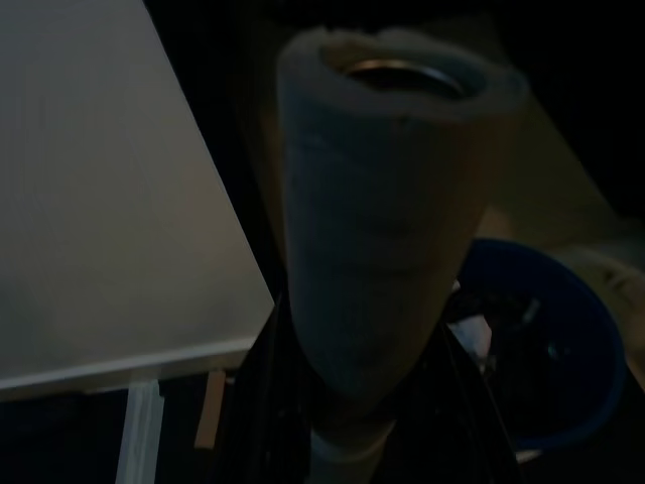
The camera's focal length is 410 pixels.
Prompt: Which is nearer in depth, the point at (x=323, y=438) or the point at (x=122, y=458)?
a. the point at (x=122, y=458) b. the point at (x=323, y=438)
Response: b

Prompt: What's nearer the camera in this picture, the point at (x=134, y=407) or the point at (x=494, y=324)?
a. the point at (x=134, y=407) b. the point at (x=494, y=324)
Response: b

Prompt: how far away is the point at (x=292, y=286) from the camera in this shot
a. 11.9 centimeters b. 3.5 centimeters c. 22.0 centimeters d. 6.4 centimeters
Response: d

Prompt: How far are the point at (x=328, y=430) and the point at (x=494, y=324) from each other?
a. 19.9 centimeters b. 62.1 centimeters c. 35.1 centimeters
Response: b

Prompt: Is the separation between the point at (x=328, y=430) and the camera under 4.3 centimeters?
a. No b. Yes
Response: a

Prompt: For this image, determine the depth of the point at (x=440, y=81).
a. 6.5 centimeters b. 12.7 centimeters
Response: a

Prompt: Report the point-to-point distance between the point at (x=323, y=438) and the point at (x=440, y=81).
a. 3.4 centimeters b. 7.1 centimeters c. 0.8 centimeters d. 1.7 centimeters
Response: b

